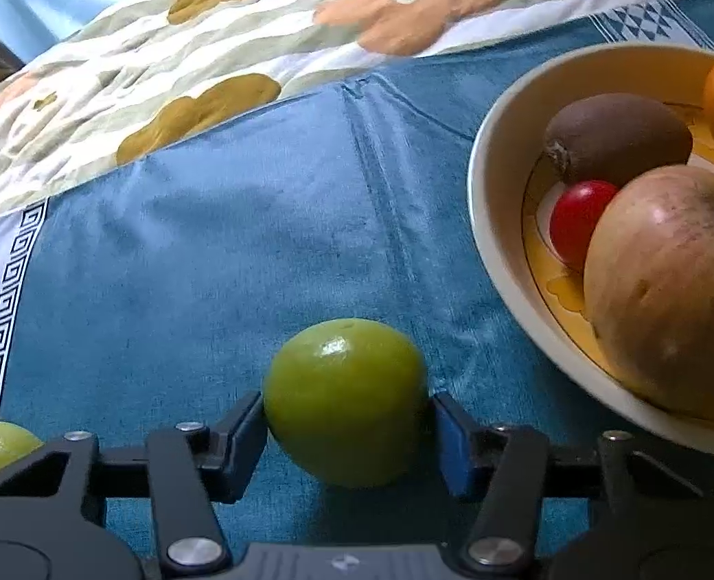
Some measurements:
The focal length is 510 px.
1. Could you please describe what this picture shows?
A dark gripper holds a round green fruit over a blue cloth, beside a bowl of other produce and near a patterned fabric.
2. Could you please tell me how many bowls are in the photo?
There is one bowl.
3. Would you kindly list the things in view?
Fruit, a bowl, gripper jaws, blue cloth, patterned fabric.
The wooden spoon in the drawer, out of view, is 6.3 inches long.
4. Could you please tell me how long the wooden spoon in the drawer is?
The wooden spoon is 6.3 inches long.
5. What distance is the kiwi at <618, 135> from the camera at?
About 17.4 cm.
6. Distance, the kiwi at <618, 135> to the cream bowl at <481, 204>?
6.5 cm or so.
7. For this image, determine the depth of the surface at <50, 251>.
Its depth is about 28.6 cm.
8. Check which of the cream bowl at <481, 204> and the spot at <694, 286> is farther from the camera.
The cream bowl is farther.
